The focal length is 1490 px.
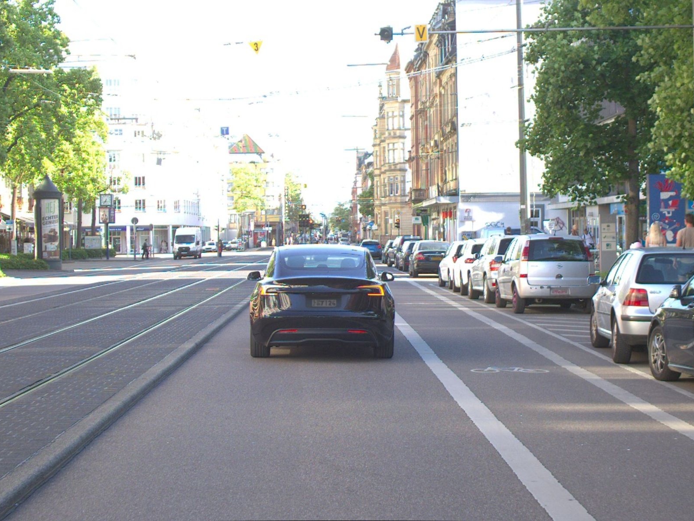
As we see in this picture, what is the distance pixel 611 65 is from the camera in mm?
44716

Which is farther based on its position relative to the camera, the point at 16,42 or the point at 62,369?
the point at 16,42

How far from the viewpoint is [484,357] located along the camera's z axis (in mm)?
20088

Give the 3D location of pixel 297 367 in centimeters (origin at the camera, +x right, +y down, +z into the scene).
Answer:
(-62, 131, 1846)

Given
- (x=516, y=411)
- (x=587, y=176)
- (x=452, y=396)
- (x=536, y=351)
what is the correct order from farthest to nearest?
(x=587, y=176), (x=536, y=351), (x=452, y=396), (x=516, y=411)

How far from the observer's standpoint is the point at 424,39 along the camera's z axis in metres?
30.6

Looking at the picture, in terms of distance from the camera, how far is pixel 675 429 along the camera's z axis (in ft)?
41.4

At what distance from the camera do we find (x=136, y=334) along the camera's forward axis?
23.9 m

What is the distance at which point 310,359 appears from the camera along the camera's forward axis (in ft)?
58.3

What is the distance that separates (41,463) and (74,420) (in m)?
2.40

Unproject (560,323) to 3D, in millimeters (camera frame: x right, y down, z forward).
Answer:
(3956, 1155, 27621)

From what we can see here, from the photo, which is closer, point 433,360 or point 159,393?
point 159,393

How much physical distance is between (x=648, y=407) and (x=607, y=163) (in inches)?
1419

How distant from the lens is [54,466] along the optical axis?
32.1 feet

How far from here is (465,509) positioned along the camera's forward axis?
8.86 meters

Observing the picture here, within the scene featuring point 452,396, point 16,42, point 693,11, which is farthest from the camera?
point 16,42

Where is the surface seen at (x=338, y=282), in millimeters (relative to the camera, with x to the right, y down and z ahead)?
(-106, 258, 17764)

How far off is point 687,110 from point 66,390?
22.4 m

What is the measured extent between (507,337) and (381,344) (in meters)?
6.50

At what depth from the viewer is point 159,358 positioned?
18709 mm

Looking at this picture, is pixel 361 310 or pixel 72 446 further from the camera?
pixel 361 310

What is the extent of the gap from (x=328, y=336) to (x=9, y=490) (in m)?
9.09

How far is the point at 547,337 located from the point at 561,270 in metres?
6.25
